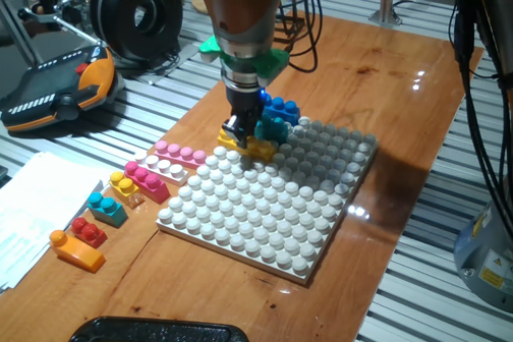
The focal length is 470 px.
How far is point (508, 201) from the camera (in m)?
0.684
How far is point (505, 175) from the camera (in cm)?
70.3
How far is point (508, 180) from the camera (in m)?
0.694
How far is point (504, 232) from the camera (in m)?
0.691
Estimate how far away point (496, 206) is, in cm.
70.0
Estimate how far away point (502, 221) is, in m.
0.689
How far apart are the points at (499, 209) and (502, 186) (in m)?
0.034
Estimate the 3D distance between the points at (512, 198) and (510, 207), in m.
0.012
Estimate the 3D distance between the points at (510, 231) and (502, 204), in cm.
4.2
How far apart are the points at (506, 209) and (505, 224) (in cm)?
2.3
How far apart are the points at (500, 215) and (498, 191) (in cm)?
3.6
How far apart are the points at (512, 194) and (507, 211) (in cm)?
2.5
